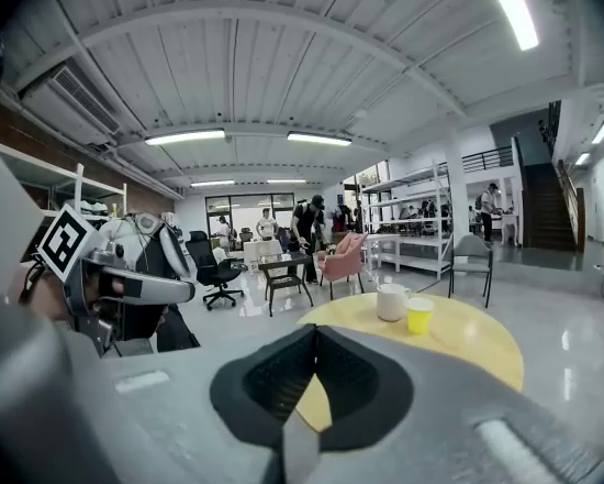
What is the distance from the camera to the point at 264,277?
12.179ft

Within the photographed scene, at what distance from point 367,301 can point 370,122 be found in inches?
136.22

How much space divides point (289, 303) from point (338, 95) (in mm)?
3144

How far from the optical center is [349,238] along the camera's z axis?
2760mm

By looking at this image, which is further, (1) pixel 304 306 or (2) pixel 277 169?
(2) pixel 277 169

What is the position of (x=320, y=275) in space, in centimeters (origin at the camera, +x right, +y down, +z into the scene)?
(37.5, 70.0, 340.5)

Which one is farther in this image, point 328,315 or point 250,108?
point 250,108

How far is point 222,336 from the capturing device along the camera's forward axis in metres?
1.600

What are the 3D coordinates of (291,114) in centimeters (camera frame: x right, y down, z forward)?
(-20.5, -217.0, 245.8)

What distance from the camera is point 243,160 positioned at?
4.081 m

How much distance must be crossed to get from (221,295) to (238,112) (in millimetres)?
2927

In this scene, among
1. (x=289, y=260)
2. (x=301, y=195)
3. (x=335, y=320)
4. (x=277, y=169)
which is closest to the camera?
(x=335, y=320)

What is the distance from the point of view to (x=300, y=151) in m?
3.886

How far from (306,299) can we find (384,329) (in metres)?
2.048

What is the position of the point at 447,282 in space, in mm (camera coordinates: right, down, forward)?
(2329, 645, 2083)

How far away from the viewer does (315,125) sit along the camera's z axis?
282.8 centimetres

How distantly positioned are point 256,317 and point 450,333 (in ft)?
6.748

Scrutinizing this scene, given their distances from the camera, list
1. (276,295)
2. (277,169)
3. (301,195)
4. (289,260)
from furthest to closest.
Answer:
(301,195) > (277,169) > (276,295) > (289,260)

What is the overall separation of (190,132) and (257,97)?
3.620ft

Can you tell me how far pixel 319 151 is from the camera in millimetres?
3927

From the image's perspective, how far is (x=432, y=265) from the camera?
100.60 inches

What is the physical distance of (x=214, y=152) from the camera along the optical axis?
11.176 ft

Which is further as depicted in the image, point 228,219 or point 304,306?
point 228,219
